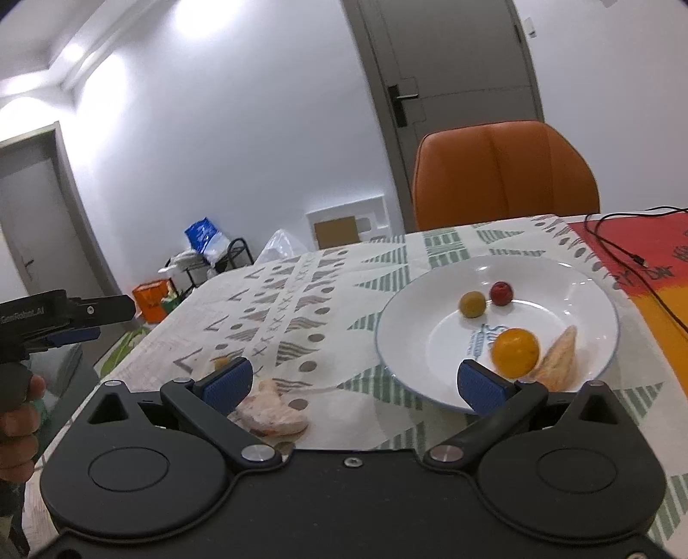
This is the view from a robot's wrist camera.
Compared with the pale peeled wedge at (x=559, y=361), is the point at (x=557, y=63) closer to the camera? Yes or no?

No

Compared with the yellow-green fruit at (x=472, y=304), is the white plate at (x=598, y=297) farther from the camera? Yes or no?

No

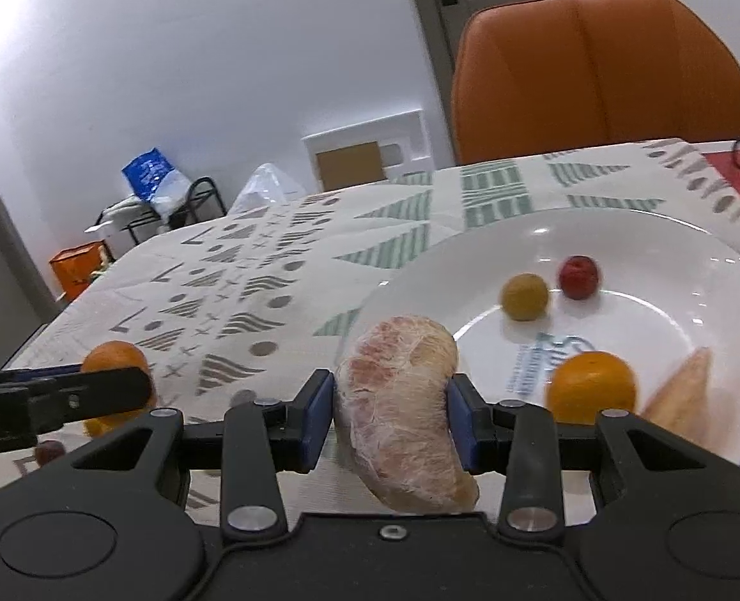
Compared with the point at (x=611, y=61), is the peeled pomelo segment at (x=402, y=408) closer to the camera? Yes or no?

Yes

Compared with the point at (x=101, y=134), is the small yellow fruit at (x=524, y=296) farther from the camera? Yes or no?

No

